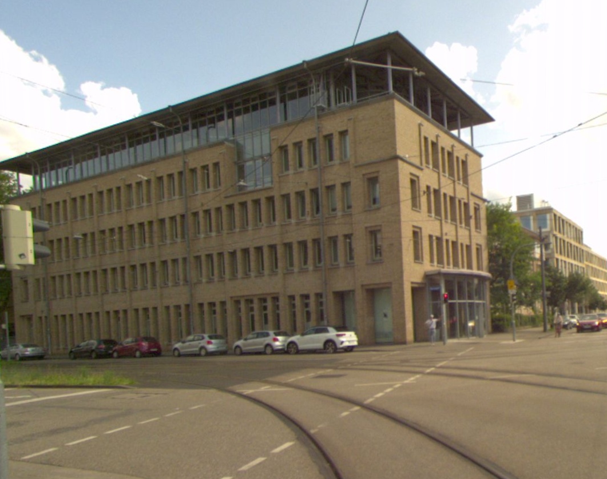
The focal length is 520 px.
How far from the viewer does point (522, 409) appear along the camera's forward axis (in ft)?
26.2

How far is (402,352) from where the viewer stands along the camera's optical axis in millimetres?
25872

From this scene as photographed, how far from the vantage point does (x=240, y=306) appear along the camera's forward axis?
1571 inches

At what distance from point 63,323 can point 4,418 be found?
1697 inches

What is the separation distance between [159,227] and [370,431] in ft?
131

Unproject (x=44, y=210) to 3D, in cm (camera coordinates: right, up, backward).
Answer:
(-2178, 197, -5593)

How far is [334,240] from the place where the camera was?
35.1 metres

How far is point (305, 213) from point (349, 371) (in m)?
20.7

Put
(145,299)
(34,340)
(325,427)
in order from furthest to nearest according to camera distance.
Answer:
1. (34,340)
2. (145,299)
3. (325,427)

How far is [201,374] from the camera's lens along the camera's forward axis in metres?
20.7

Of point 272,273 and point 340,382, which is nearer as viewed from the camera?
point 340,382

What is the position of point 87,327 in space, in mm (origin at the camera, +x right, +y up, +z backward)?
(-17617, -7918, -51155)

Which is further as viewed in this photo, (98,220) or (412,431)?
(98,220)

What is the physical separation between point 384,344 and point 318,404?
21.4 metres

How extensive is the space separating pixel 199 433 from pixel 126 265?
40.7m

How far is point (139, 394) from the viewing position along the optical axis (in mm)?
15710

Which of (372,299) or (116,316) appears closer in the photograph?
(372,299)

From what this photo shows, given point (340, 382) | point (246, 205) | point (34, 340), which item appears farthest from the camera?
point (34, 340)

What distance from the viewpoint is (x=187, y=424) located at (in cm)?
998

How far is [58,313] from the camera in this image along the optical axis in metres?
54.0

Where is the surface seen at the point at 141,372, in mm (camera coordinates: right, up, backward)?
(-6527, -5767, -24244)

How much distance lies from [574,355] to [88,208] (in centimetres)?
4454

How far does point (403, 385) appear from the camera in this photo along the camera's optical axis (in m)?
12.5
